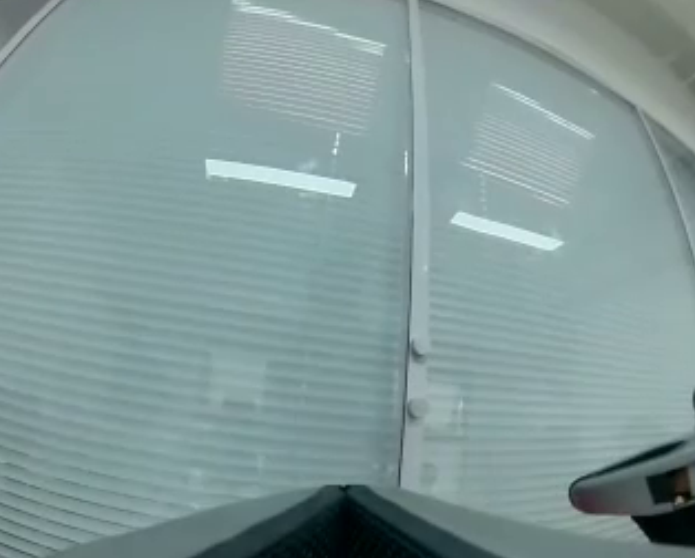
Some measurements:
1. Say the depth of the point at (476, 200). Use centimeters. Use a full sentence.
The point at (476, 200) has a depth from the camera of 67.4 cm.
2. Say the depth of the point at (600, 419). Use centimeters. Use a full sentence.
The point at (600, 419) has a depth from the camera of 55.5 cm.
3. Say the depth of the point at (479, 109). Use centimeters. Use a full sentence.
The point at (479, 109) has a depth from the camera of 80.1 cm.
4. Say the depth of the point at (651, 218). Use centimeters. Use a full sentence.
The point at (651, 218) has a depth from the camera of 86.0 cm.
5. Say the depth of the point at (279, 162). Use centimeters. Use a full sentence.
The point at (279, 162) has a depth from the camera of 60.2 cm.
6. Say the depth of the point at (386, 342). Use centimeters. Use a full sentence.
The point at (386, 342) has a depth from the camera of 52.1 cm.
